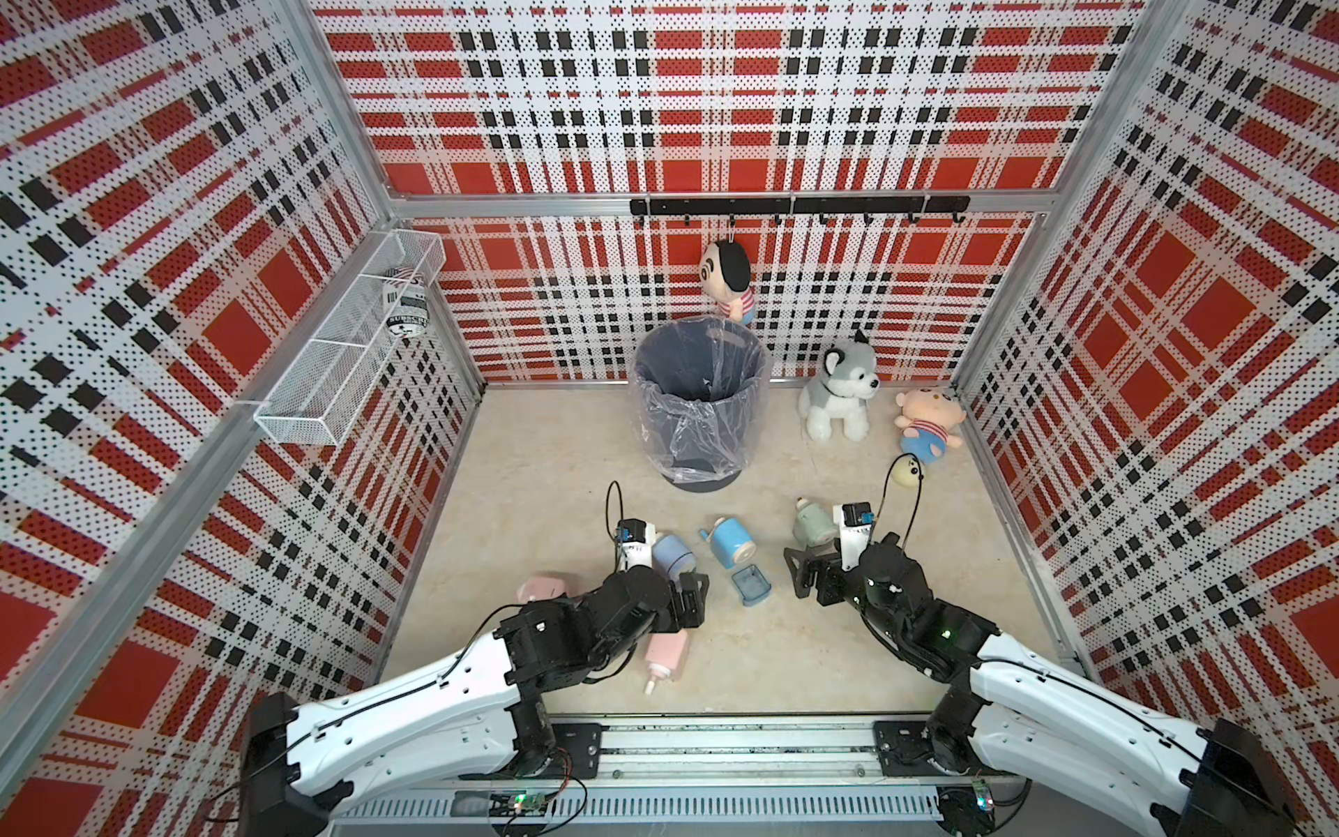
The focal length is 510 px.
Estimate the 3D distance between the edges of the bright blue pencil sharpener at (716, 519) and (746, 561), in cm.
8.9
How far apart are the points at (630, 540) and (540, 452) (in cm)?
53.7
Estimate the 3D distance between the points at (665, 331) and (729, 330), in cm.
11.8
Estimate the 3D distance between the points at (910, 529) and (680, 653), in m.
0.404
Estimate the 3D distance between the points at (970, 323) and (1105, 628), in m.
0.648
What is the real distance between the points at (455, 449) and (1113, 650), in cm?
132.6
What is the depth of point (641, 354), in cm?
90.1
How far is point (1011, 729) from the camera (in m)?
0.607
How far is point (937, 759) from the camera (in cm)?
71.8
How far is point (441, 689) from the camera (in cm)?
46.7
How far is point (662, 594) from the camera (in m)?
0.552
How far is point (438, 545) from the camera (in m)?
0.978
